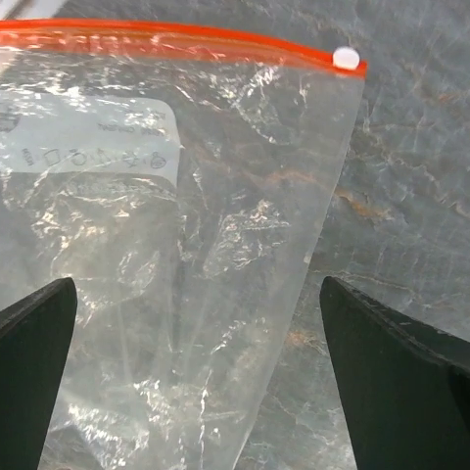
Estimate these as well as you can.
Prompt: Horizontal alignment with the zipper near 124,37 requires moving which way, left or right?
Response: Left.

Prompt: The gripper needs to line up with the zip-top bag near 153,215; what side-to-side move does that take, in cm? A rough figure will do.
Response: Left by 3 centimeters.

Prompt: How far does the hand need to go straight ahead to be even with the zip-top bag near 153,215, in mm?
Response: Approx. 113 millimeters.

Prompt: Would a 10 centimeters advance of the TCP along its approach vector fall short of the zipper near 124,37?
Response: Yes.

